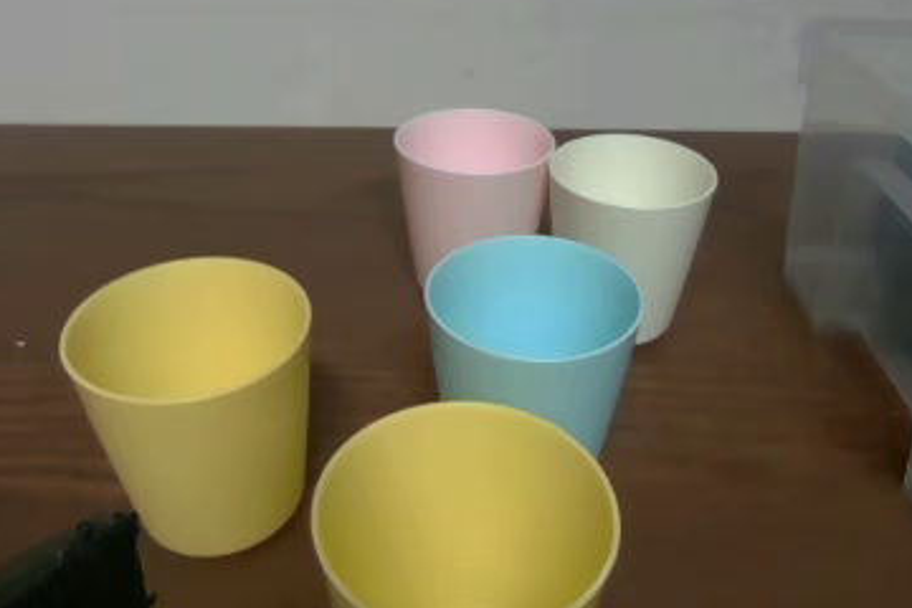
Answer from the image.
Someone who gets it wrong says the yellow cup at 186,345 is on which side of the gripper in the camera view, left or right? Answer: right
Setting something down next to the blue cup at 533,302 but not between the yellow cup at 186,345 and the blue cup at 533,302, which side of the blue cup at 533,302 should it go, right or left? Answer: right
